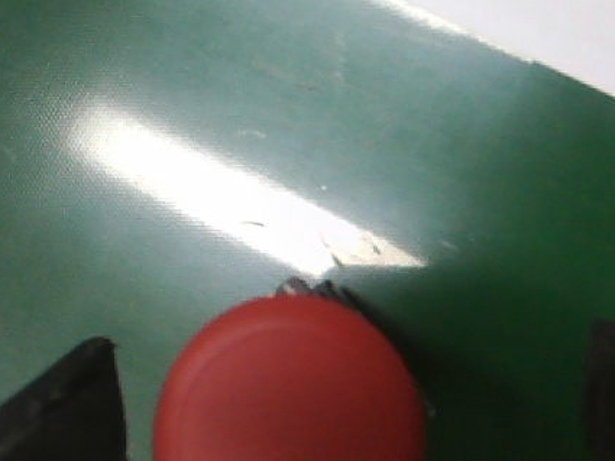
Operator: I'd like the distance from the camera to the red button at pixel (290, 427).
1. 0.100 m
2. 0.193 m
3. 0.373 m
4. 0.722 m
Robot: 1
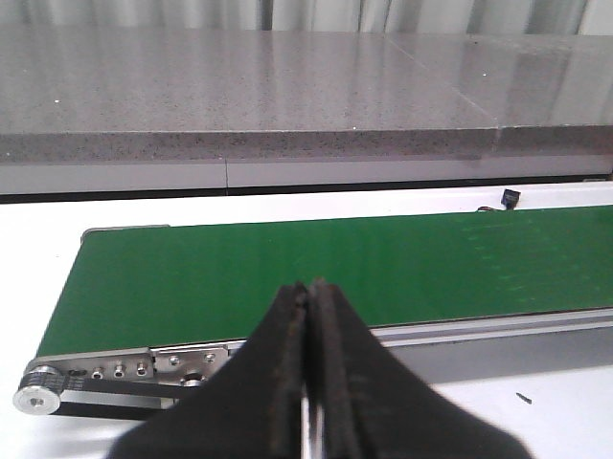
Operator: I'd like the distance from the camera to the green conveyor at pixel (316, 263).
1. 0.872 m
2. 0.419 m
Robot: 2
